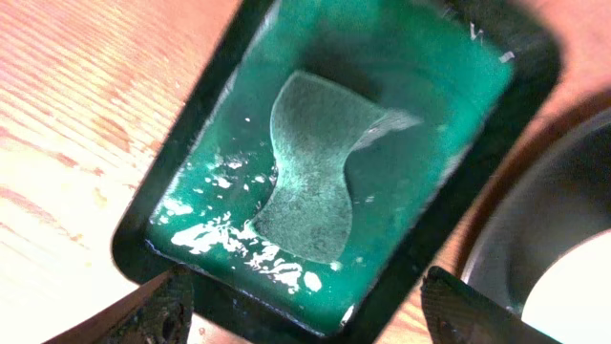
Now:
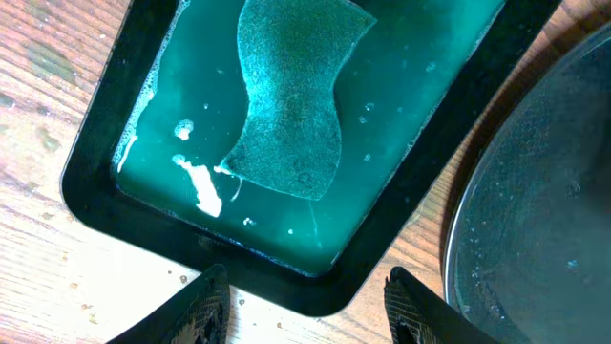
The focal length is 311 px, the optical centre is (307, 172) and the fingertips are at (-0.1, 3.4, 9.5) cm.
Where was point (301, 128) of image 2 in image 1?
[318, 201]
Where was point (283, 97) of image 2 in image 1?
[305, 174]
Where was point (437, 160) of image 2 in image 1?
[442, 230]
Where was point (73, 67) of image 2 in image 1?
[129, 138]
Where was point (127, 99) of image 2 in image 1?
[171, 168]
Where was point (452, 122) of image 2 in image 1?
[455, 200]
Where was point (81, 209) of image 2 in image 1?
[122, 263]
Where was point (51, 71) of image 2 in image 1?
[111, 141]
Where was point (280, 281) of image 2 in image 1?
[292, 339]
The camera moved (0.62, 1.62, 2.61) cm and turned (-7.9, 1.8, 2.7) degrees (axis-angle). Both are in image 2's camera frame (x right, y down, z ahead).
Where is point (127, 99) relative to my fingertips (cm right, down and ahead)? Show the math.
Match in image 1: (171, 168)
Lens distortion: small
Without the rotation = (171, 168) rotated by (7.9, -1.8, -2.7) degrees = (157, 131)
Shift in y = 131 - 99 = 32 px
Pixels from centre = 131 - 172 = -41 px
Depth = (focal length * move down - pixels from centre * move ahead) / shift = (311 * 1.62 - (-41) * 2.61) / 32 = (503.82 - (-107.01)) / 32 = 610.83 / 32 = 19.1 cm
Right of the camera = (x - centre x) * depth / focal length = (127 - 307) * 19.1 / 311 = -11.1 cm
Down from the camera = (y - centre y) * depth / focal length = (99 - 172) * 19.1 / 311 = -4.5 cm
From the fingertips = (right, down, depth) - fingertips = (-11.1, -4.5, 19.1) - (-0.1, 3.4, 9.5) = (-11.0, -7.9, 9.6) cm
Between the fingers? no
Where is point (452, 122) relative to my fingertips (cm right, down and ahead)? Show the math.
Match in image 1: (455, 200)
Lens distortion: small
Without the rotation = (455, 200) rotated by (7.9, -1.8, -2.7) degrees = (443, 150)
Shift in y = 150 - 122 = 28 px
Pixels from centre = 150 - 172 = -22 px
Depth = (focal length * move down - pixels from centre * move ahead) / shift = (311 * 1.62 - (-22) * 2.61) / 28 = (503.82 - (-57.42)) / 28 = 561.24 / 28 = 20.0 cm
Right of the camera = (x - centre x) * depth / focal length = (452 - 307) * 20.0 / 311 = 9.3 cm
Down from the camera = (y - centre y) * depth / focal length = (122 - 172) * 20.0 / 311 = -3.2 cm
From the fingertips = (right, down, depth) - fingertips = (9.3, -3.2, 20.0) - (-0.1, 3.4, 9.5) = (9.4, -6.6, 10.5) cm
Between the fingers? no
